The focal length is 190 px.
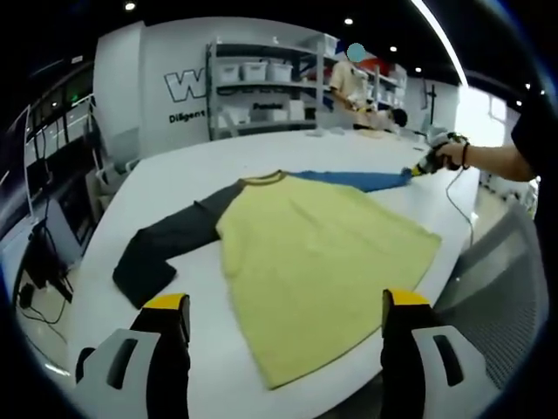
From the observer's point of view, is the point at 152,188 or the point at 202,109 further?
the point at 202,109

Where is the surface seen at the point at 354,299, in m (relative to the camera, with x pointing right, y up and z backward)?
(0.088, -0.112, -0.196)

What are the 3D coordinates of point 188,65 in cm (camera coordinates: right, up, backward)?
(-129.3, 196.6, -172.2)

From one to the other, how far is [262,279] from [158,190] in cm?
44.1

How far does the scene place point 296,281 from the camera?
0.225m

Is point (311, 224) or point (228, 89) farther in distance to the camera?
point (228, 89)

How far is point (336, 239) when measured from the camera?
291mm

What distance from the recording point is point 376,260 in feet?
0.814

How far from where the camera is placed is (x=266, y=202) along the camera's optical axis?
15.26 inches

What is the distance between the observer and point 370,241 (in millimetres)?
284

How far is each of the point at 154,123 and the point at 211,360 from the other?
2737 millimetres

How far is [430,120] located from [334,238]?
2.231 metres

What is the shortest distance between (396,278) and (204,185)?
48.6cm

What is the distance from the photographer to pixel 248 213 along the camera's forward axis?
1.160 feet

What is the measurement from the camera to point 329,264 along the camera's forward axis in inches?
9.80

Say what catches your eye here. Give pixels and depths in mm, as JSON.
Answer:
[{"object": "dark grey sleeve", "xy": [166, 244], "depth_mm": 270}, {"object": "white table", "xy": [174, 175], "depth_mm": 561}, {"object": "blue sleeve", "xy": [357, 181], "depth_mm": 484}, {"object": "person", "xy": [349, 83], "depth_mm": 1399}]

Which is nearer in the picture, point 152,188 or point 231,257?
point 231,257

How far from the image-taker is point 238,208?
367 mm
